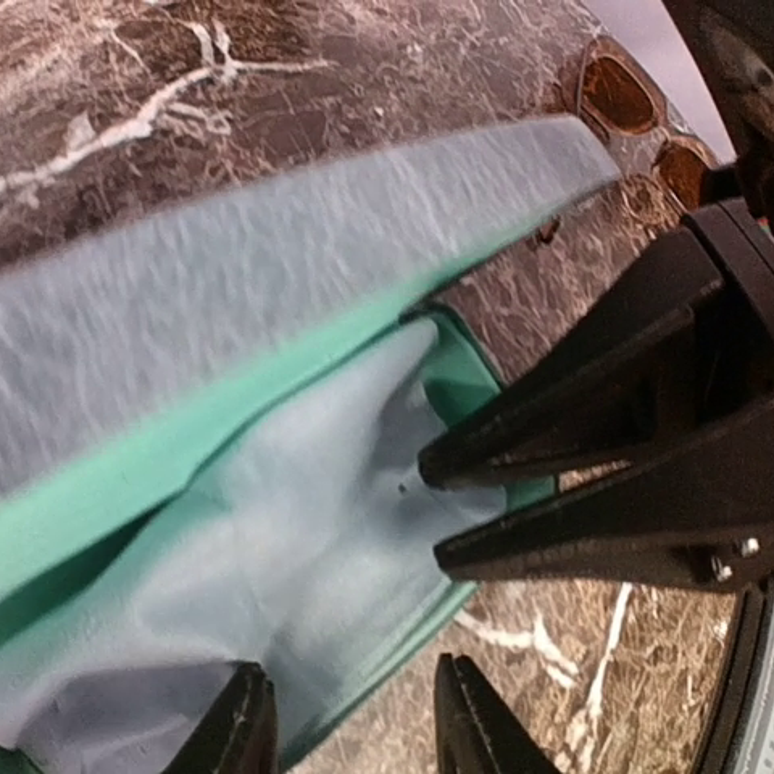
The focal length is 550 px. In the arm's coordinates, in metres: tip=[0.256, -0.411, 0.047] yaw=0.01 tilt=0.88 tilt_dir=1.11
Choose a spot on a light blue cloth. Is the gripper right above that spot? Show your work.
Light blue cloth: at (291, 563)
Going straight down, the gripper lands at: (310, 667)
Error right in the image ≈ -0.005 m
Error up in the image ≈ 0.023 m
Image right, in the arm's axes = (cos(yaw), sin(yaw)) = (cos(0.01), sin(0.01)) = (1.000, 0.010)
Image up, in the arm's axes = (-sin(yaw), cos(yaw)) = (-0.010, 1.000)
Move = error right × image right + error up × image up = -0.005 × (1.000, 0.010) + 0.023 × (-0.010, 1.000) = (-0.005, 0.023) m
Target = tip + move = (0.256, -0.411) + (-0.005, 0.023) = (0.251, -0.388) m
Distance to move = √((-0.005)² + 0.023²) = 0.024 m
Lined up (within 0.02 m)? 0.024 ≥ 0.02, so no
